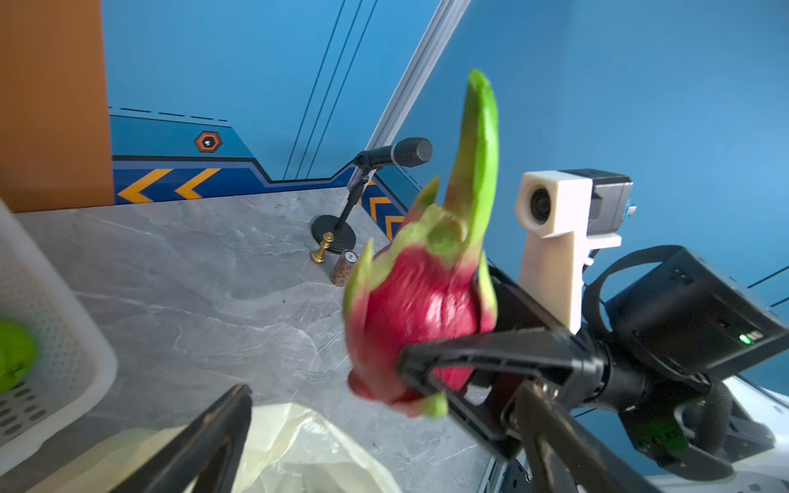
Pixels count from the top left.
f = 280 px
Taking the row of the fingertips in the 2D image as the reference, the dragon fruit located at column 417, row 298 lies above it.
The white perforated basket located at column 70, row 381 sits 37.3 centimeters from the gripper's fingertips.
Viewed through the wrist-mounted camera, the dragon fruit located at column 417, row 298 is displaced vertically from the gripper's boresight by 0.7 centimeters up.
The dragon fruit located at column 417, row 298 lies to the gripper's right.
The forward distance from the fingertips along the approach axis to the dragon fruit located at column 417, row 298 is 4.3 centimeters.
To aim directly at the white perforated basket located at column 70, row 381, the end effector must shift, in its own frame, down.
